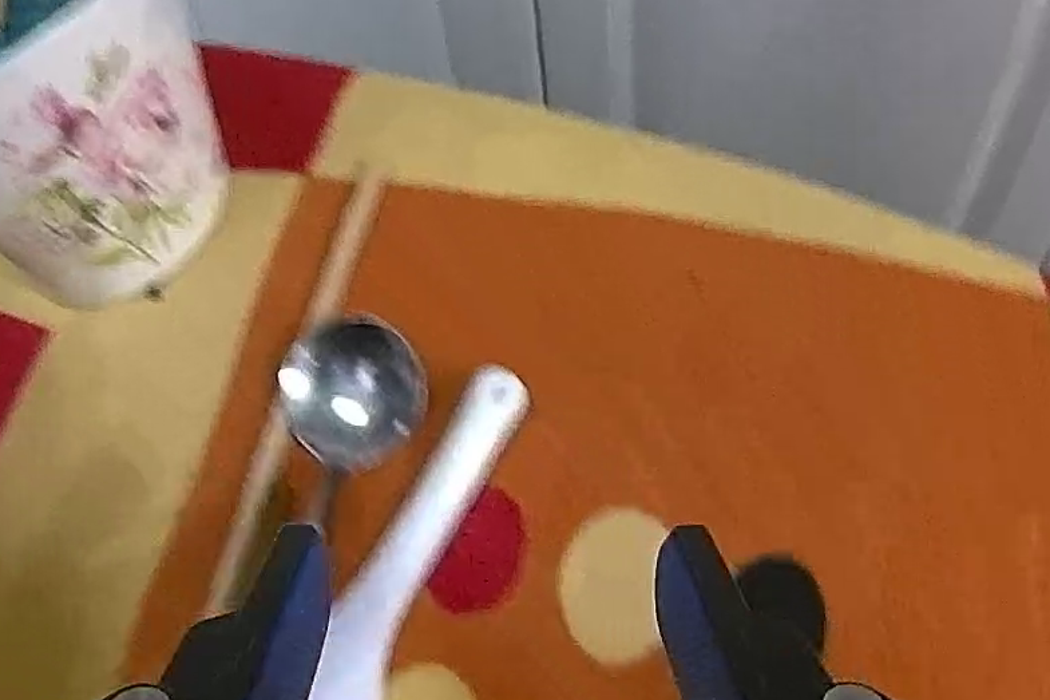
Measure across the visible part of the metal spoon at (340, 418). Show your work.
Actual size: about 3.8 cm
Edges: (280, 369), (387, 456)
Apparent size = sqrt((387 - 280)^2 + (456 - 369)^2) = 138 px
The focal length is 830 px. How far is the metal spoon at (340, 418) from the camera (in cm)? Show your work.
Depth = focal length * actual size / apparent size = 830 * 3.8 / 138 = 22.9 cm
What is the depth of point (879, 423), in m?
0.212
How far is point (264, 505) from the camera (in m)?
0.223
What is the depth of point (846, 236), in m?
0.247
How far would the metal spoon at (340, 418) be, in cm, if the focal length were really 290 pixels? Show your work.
Depth = focal length * actual size / apparent size = 290 * 3.8 / 138 = 8.0 cm
